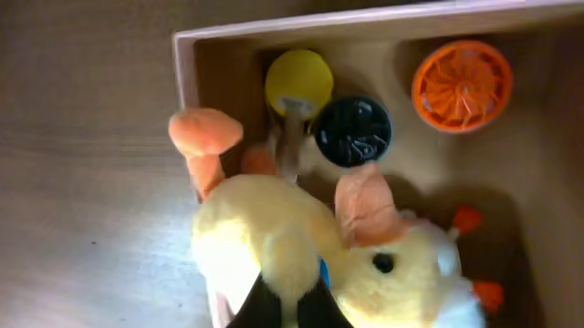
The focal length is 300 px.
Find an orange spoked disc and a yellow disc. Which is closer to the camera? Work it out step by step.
Orange spoked disc: at (463, 78), depth ≈ 16.9 cm
Yellow disc: at (298, 78), depth ≈ 21.3 cm
Depths: 16.9 < 21.3
Answer: orange spoked disc
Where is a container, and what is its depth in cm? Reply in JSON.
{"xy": [504, 169], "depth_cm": 19.7}
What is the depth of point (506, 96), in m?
0.165
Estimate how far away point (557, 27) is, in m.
0.165
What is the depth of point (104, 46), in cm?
27.4
